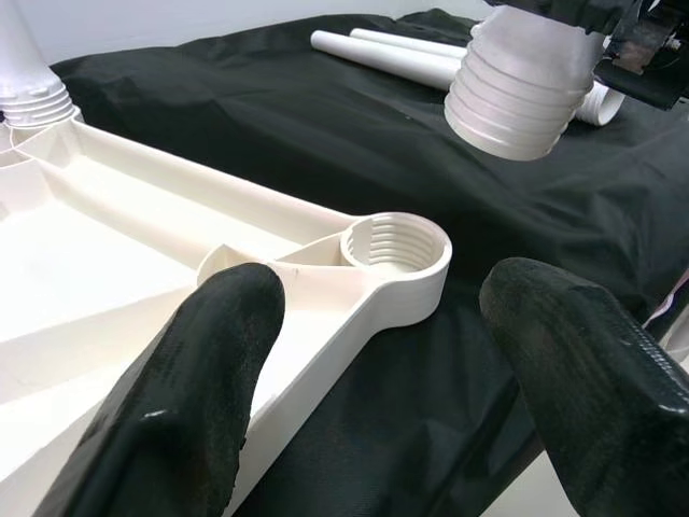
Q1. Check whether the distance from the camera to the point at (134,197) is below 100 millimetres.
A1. No

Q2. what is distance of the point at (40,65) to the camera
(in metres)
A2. 0.305

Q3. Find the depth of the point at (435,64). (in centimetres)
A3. 45.1

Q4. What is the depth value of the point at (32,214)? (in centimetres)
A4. 27.4

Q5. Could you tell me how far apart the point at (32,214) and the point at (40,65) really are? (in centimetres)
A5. 11.3

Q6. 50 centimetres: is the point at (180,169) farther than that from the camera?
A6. No

